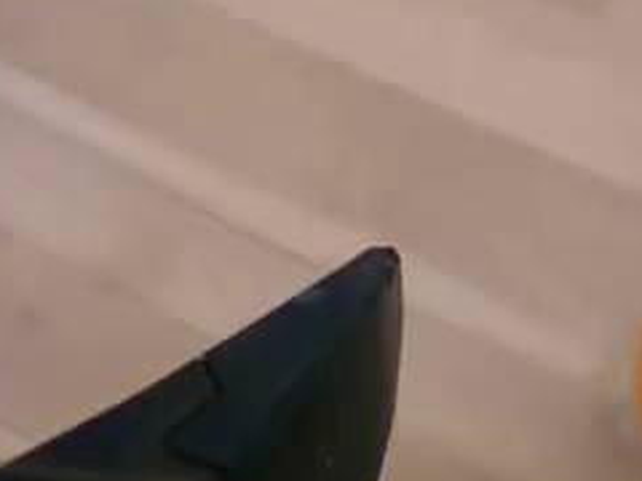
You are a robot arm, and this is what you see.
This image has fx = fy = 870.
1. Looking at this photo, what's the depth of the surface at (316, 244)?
11 inches
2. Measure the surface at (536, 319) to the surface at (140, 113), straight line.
6 inches
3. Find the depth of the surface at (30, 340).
11 inches
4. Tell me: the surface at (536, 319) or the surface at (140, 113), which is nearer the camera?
the surface at (536, 319)
